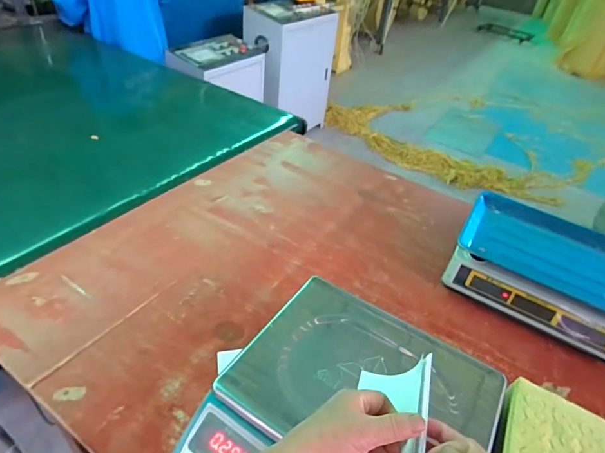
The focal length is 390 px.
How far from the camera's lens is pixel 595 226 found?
2.133 meters

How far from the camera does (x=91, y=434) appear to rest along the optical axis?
494 millimetres

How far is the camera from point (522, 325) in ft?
2.214

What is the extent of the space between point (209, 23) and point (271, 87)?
552mm

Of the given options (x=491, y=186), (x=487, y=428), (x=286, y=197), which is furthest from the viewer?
(x=491, y=186)

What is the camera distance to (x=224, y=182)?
949 mm

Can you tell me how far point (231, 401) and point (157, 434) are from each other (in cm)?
13.9

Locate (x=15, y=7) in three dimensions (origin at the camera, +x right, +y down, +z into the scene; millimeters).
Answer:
(-1280, -981, 1782)

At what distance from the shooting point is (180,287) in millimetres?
692

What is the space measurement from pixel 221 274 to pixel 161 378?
8.66 inches

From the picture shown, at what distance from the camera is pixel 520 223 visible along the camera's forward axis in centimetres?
78.1

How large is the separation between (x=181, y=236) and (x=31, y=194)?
391mm

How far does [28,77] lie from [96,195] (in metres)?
1.566

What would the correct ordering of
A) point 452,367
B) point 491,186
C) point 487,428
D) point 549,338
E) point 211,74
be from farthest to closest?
point 491,186 → point 211,74 → point 549,338 → point 452,367 → point 487,428

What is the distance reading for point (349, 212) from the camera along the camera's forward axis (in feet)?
2.978

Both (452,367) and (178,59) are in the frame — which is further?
(178,59)

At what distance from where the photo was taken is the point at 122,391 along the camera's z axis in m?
0.539

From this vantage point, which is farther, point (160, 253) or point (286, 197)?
point (286, 197)

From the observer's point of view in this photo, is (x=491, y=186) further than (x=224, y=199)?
Yes

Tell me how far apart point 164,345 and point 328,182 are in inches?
22.92

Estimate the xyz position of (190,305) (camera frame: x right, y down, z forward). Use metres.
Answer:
(-0.187, 0.132, 0.660)

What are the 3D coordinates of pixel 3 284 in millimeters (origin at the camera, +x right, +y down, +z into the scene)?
(-496, 96, 663)

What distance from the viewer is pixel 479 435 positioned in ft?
1.392
